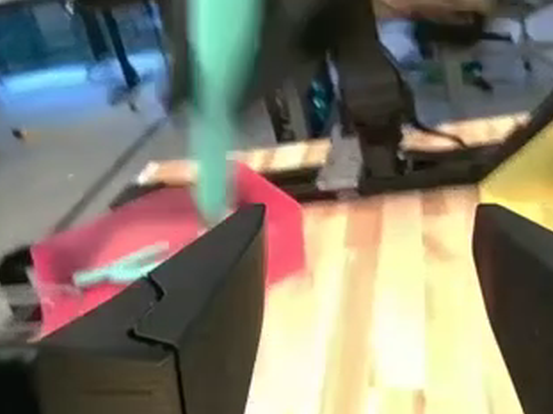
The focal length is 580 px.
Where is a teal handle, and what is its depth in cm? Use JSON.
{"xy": [217, 29], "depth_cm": 16.1}
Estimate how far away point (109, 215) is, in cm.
67.9
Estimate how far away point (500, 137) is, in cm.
75.8
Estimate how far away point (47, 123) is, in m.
4.42
